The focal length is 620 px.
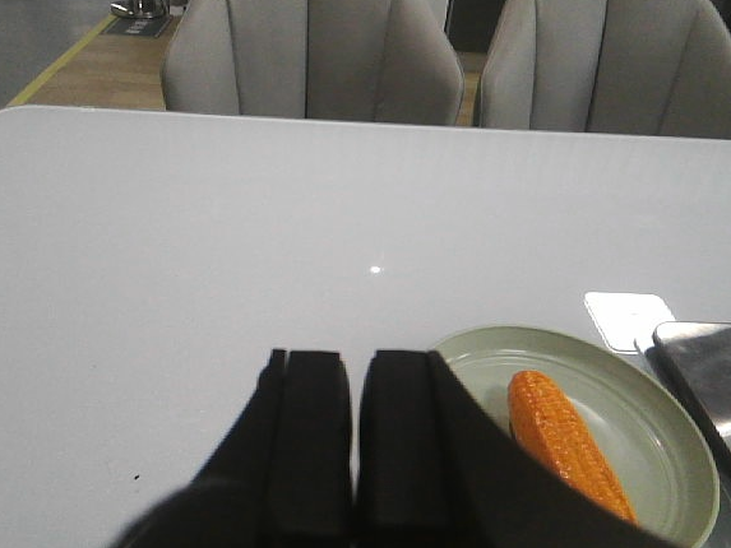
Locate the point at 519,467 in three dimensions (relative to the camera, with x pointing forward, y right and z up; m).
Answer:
(0.080, 0.019, -0.024)

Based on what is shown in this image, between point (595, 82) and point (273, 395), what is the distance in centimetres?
120.9

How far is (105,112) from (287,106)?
37.4 cm

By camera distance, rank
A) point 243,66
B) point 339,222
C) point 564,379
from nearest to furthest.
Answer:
point 564,379
point 339,222
point 243,66

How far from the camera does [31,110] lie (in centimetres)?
78.5

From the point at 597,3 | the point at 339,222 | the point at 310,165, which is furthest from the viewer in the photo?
the point at 597,3

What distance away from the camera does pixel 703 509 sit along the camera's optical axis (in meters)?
0.375

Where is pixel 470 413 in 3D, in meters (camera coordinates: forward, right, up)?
(0.093, 0.015, -0.020)

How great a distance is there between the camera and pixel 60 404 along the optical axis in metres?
0.426

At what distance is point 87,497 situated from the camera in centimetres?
37.5

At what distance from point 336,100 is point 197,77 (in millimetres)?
252

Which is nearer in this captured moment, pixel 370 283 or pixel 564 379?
pixel 564 379

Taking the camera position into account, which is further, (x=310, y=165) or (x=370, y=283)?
(x=310, y=165)

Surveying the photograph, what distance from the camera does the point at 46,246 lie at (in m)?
0.567

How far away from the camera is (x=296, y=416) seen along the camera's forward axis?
92mm

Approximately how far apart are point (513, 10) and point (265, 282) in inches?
30.80

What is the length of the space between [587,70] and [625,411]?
0.866 m

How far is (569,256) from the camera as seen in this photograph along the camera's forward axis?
0.629 metres

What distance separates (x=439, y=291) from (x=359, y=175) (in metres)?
0.224

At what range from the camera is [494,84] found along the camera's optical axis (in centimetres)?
105.2

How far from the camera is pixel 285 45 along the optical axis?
3.496 ft

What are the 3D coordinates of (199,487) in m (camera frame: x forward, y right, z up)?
(0.075, -0.020, -0.025)

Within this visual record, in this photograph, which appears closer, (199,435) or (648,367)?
(199,435)
